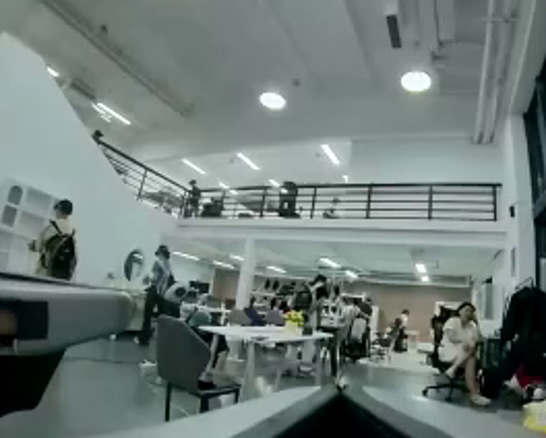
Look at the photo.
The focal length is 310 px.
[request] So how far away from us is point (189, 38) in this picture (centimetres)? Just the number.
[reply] 515.3
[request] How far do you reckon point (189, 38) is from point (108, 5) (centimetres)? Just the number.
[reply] 151.7
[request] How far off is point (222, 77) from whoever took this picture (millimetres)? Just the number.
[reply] 5948
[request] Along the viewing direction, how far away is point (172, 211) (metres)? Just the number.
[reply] 7.326
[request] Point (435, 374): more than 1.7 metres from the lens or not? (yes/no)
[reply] Yes.
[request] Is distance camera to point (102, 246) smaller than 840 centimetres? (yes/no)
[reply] Yes.
